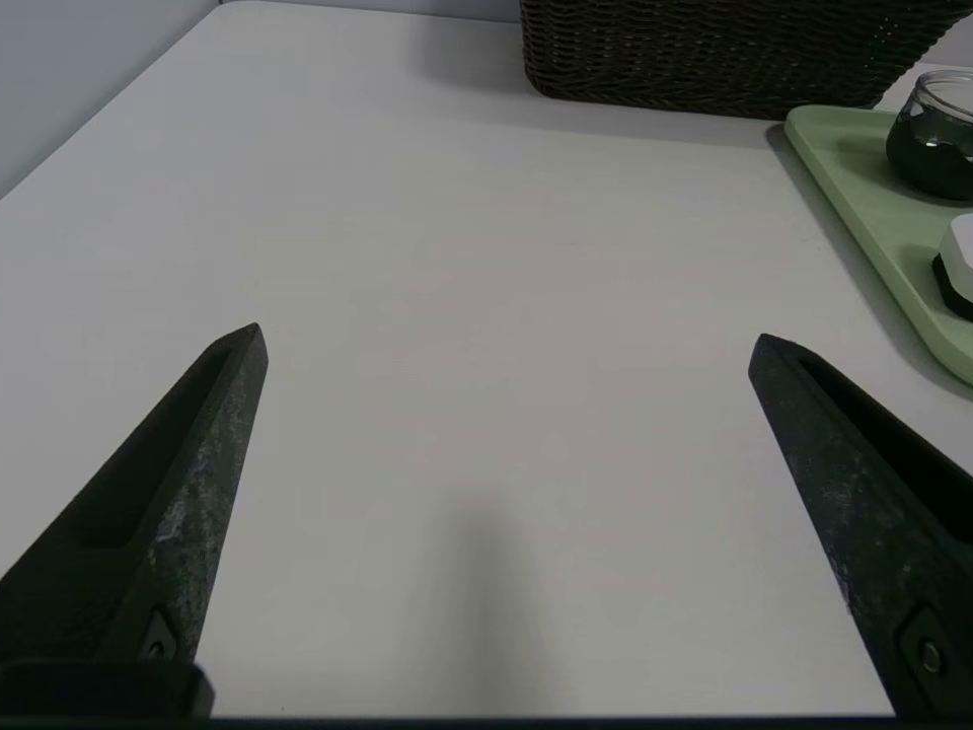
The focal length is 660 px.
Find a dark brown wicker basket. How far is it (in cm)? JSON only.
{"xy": [716, 57], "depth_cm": 40.7}
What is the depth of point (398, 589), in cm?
18.6
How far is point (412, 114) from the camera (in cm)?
41.5
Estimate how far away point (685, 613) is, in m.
0.185
